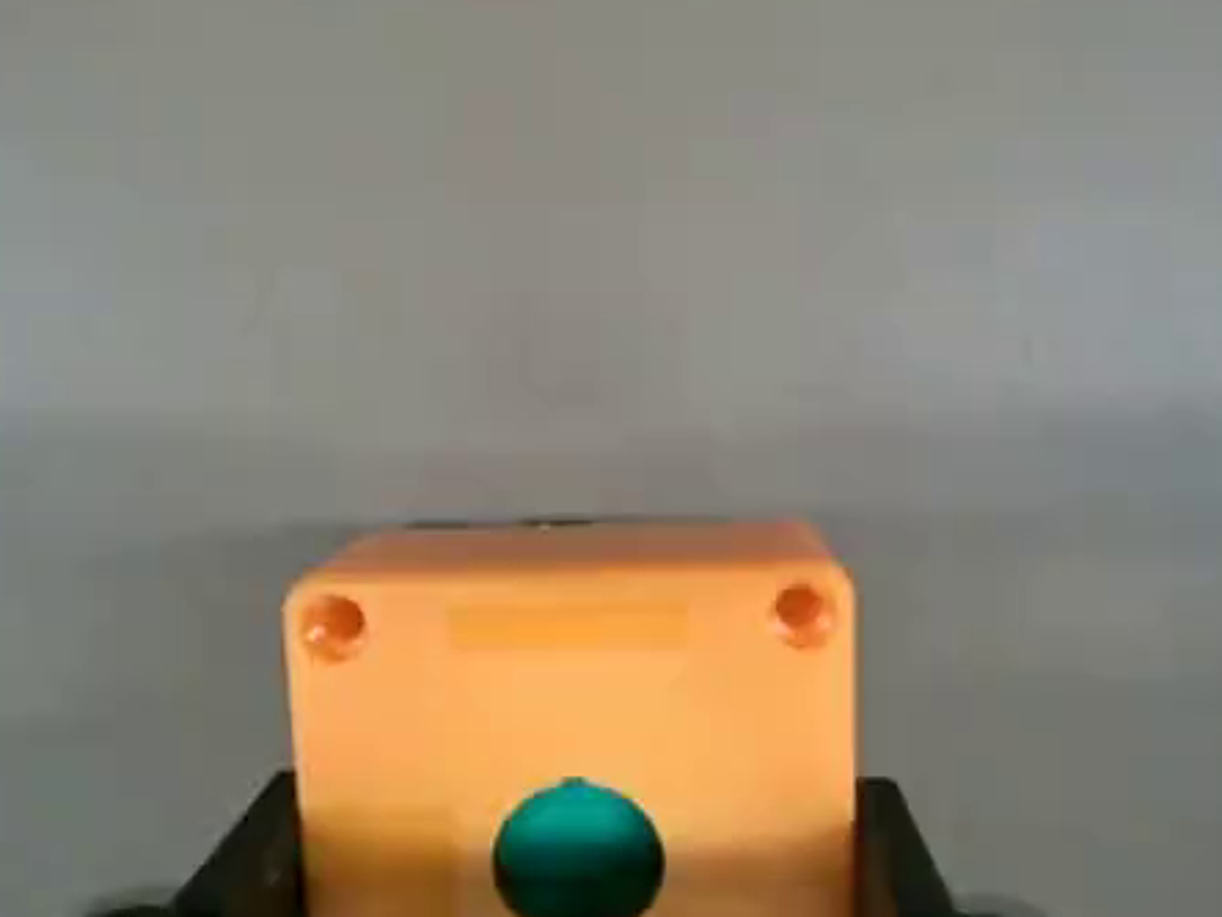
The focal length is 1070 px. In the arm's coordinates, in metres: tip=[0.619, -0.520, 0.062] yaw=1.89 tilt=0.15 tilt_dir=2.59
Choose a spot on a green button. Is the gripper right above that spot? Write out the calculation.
Green button: at (576, 857)
Where the gripper would land: (592, 807)
Gap right in the picture ≈ -0.003 m
Gap up in the picture ≈ -0.001 m
Picture right, in the arm's axes = (cos(yaw), sin(yaw)) = (cos(1.89), sin(1.89)) = (-0.314, 0.949)
Picture up, in the arm's axes = (-sin(yaw), cos(yaw)) = (-0.949, -0.314)
Move = gap right * picture right + gap up * picture up = -0.003 * (-0.314, 0.949) + (-0.001) * (-0.949, -0.314) = (0.002, -0.003) m
Goal = tip + move = (0.619, -0.520) + (0.002, -0.003) = (0.621, -0.523) m
Distance to move = sqrt(0.002^2 + (-0.003)^2) = 0.004 m
Lined up (within 0.02 m)? 0.004 < 0.02, so yes
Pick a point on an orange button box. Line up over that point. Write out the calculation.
Orange button box: at (571, 692)
Where the gripper would land: (592, 807)
Gap right in the picture ≈ -0.003 m
Gap up in the picture ≈ 0.022 m
Picture right, in the arm's axes = (cos(yaw), sin(yaw)) = (cos(1.89), sin(1.89)) = (-0.314, 0.949)
Picture up, in the arm's axes = (-sin(yaw), cos(yaw)) = (-0.949, -0.314)
Move = gap right * picture right + gap up * picture up = -0.003 * (-0.314, 0.949) + 0.022 * (-0.949, -0.314) = (-0.020, -0.010) m
Goal = tip + move = (0.619, -0.520) + (-0.020, -0.010) = (0.599, -0.530) m
Distance to move = sqrt((-0.020)^2 + (-0.010)^2) = 0.022 m
Already lined up (within 0.02 m)? 0.022 >= 0.02, so no
